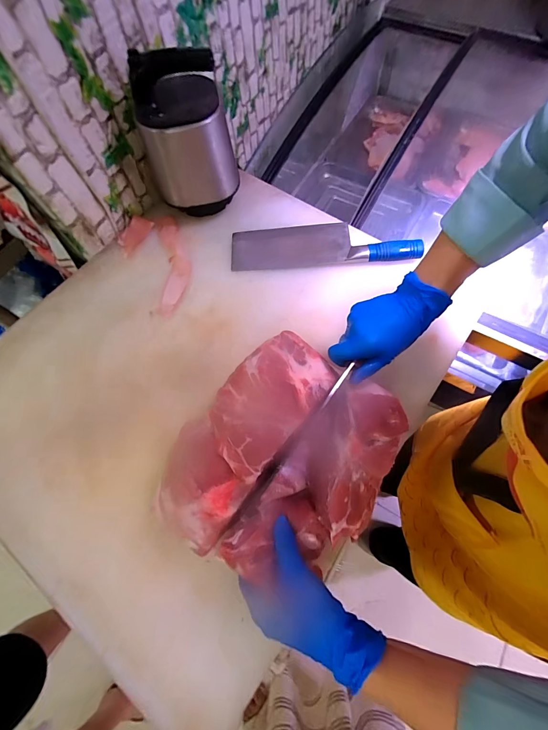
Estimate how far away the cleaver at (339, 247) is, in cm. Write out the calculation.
Edge pixels: (230, 253), (421, 239)
Real size ≈ 32.4 cm
Size in the image = √((421 - 230)² + (253 - 239)²) = 192 px
Focal length ≈ 310 px
Distance from the camera = focal length · real size / size in the image = 310 · 32.4 / 192 = 52.3 cm
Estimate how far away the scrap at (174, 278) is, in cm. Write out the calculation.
Edge pixels: (133, 217), (181, 298)
Real size ≈ 16.6 cm
Size in the image = √((181 - 133)² + (298 - 217)²) = 94 px
Distance from the camera = focal length · real size / size in the image = 310 · 16.6 / 94 = 54.7 cm
